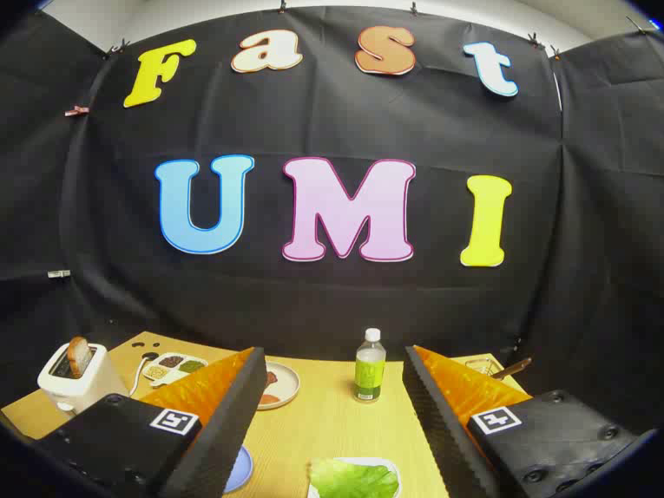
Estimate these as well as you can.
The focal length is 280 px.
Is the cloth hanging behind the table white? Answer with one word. No
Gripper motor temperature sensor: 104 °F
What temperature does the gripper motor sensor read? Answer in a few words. 104 °F
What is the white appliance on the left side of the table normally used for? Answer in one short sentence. It is normally used for toasting bread.
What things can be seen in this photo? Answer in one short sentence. There are colorful letters on a black cloth, a toaster with bread, a bottle, plates, some leafy greens and two gripper fingers on or above a wooden table.
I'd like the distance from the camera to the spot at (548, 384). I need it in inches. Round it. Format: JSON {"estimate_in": 26}
